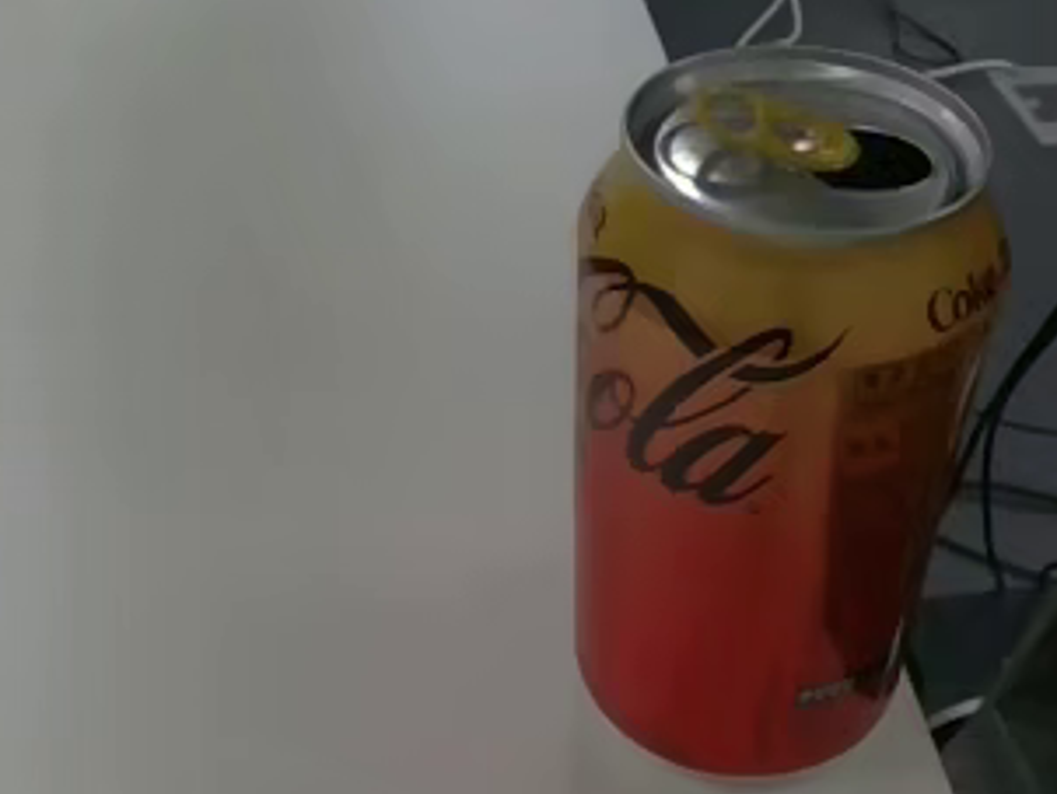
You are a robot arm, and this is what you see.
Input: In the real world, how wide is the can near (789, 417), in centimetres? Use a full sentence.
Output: The span of the can near (789, 417) from edge to edge is 6 centimetres.
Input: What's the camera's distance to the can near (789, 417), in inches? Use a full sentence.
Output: From the lens, the can near (789, 417) is about 8 inches away.
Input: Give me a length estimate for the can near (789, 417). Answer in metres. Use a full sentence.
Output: Along its longest axis, the can near (789, 417) measures 0.13 metres.
